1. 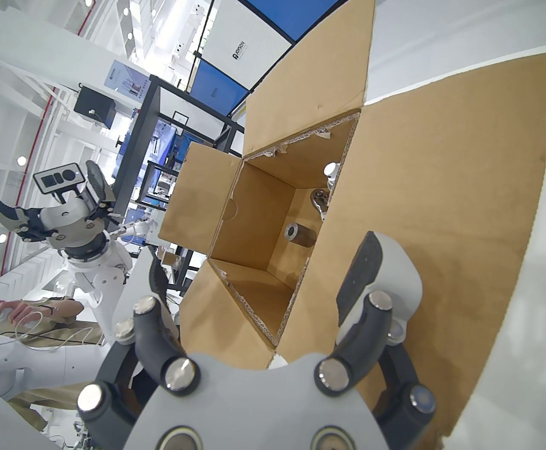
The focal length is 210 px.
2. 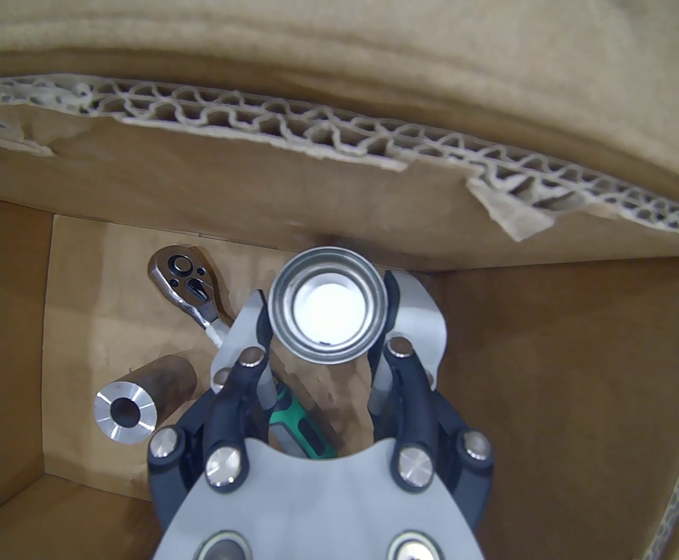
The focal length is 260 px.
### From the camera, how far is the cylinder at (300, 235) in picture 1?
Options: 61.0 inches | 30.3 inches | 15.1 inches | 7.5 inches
15.1 inches

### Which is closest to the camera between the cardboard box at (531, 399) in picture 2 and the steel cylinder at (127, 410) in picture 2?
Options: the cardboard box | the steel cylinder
the cardboard box

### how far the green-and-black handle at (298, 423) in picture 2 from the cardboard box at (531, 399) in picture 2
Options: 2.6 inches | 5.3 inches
5.3 inches

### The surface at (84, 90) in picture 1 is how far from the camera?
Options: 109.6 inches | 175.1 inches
109.6 inches

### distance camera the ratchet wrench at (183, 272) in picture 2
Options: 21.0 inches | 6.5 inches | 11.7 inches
6.5 inches

